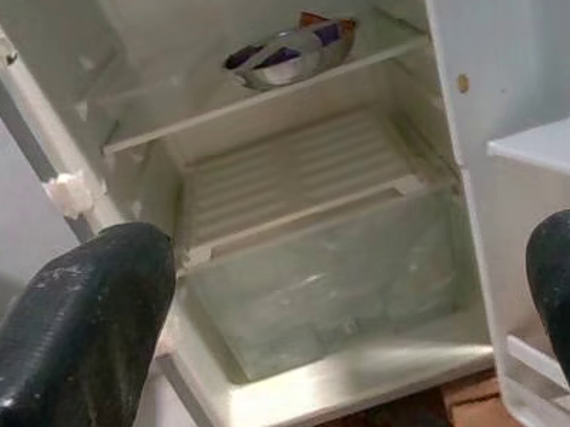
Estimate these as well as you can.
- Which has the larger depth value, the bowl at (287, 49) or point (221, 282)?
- point (221, 282)
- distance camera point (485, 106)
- 44.2 centimeters from the camera.
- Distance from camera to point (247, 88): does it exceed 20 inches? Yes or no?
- Yes
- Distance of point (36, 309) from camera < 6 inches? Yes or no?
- Yes
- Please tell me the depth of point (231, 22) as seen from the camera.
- 85.7 centimeters or so.
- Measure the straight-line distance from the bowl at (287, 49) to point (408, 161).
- About 21.8 centimeters.
